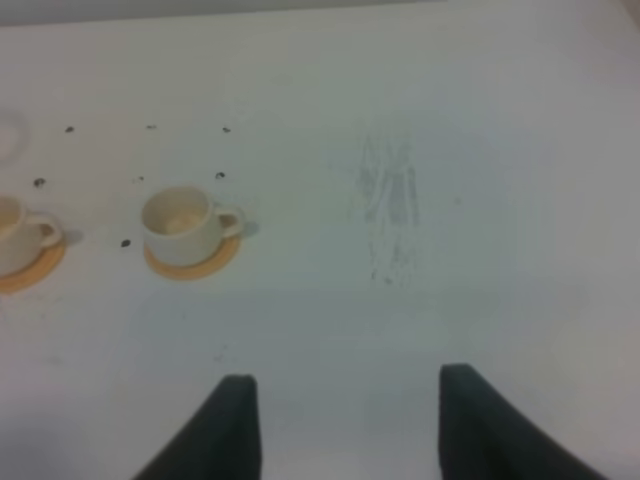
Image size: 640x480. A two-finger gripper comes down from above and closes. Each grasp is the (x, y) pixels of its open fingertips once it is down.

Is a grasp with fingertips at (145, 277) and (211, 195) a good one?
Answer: Yes

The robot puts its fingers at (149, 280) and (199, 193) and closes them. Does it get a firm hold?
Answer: Yes

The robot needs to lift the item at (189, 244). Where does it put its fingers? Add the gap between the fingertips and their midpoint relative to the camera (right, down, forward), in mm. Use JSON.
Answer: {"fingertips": [[141, 275], [223, 199]], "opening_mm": 89, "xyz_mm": [-100, -7, 452]}

